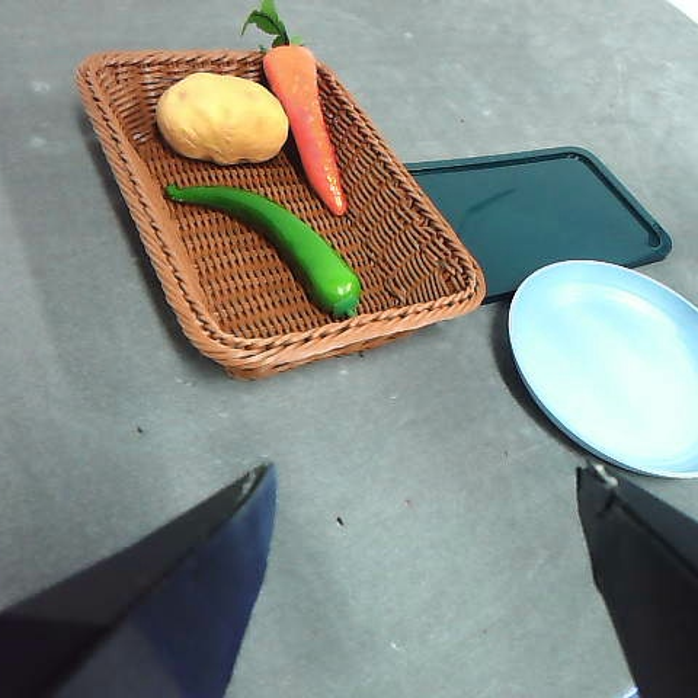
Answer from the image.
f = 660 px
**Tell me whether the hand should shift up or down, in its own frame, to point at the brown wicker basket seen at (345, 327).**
down

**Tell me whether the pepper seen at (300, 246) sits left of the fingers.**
yes

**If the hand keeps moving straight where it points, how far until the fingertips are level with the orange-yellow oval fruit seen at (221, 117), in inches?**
15.5

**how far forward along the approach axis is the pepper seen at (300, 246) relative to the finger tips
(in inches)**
13.0

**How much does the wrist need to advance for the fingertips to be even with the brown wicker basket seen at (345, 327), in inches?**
10.0

